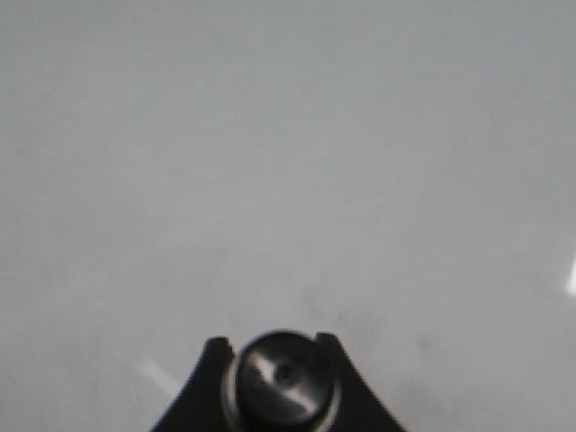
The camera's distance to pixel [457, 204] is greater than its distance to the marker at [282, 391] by 226 mm.
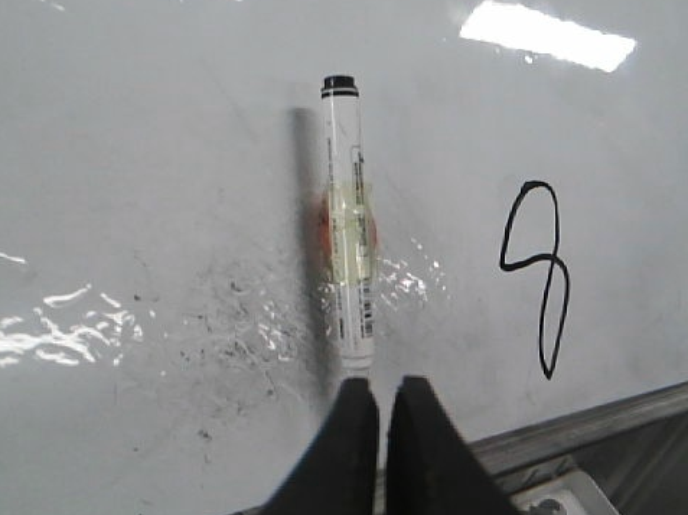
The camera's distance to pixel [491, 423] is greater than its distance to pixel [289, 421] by 78 mm.
